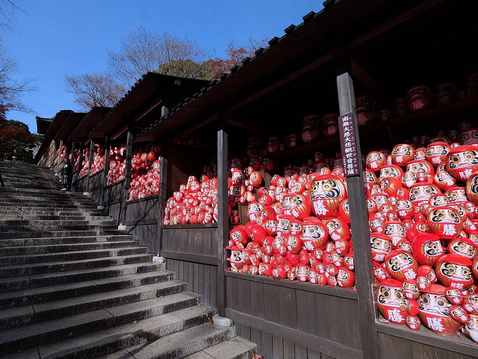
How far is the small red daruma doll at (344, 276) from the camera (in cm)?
324.0
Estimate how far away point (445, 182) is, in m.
3.461
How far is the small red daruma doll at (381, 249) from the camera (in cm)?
319.7
